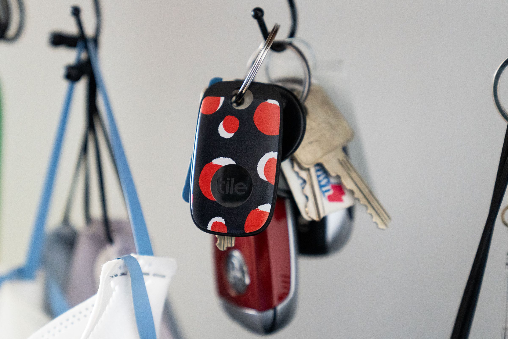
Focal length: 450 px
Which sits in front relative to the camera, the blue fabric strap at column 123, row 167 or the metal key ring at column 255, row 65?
The metal key ring.
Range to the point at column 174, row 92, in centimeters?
27.9 cm.
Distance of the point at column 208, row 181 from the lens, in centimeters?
15.9 cm.
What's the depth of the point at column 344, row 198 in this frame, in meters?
0.187 m.
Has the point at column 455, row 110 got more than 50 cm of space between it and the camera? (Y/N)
N.
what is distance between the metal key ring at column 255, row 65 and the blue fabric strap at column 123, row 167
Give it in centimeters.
8.4 cm.
